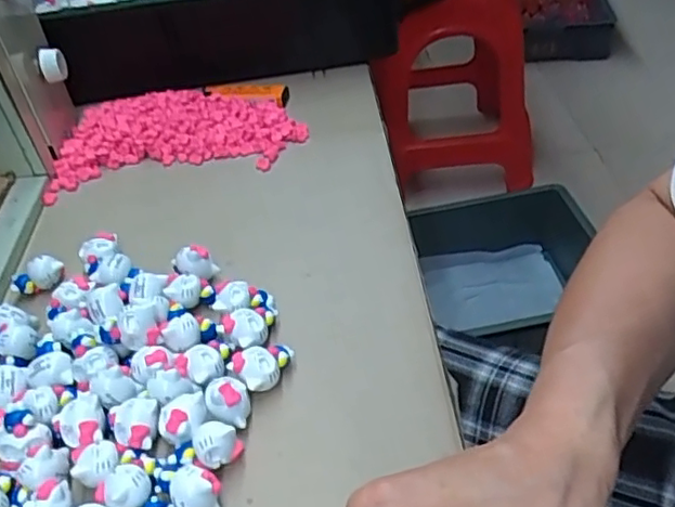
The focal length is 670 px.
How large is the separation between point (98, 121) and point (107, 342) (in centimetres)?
26.7

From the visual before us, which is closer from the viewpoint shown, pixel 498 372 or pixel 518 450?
pixel 518 450

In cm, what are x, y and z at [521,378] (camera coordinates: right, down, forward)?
(13.8, 9.4, 49.2)

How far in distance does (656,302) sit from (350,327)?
17.8 cm

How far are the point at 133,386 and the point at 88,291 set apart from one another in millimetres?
84

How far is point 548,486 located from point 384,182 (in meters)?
0.34

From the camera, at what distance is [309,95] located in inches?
24.16

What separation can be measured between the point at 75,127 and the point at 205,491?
1.301 ft

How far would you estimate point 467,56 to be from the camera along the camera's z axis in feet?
5.51

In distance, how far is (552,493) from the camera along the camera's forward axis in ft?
0.63

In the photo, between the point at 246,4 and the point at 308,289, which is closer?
the point at 308,289

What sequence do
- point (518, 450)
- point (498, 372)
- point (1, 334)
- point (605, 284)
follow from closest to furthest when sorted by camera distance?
point (518, 450) < point (605, 284) < point (1, 334) < point (498, 372)

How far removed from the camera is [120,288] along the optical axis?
41.9cm

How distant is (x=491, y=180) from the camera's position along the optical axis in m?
1.57

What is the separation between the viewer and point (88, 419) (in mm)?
341

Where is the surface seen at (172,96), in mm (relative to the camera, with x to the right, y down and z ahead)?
(-143, -136, 586)

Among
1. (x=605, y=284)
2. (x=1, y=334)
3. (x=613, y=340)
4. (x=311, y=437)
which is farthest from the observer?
(x=1, y=334)

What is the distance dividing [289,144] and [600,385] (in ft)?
1.19

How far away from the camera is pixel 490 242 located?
1350 millimetres

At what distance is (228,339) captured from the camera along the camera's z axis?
0.38 metres

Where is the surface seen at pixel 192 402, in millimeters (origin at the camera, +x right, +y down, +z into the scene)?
(-74, 76, 336)

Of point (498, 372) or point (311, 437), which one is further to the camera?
point (498, 372)

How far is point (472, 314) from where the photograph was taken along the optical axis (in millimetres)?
1312
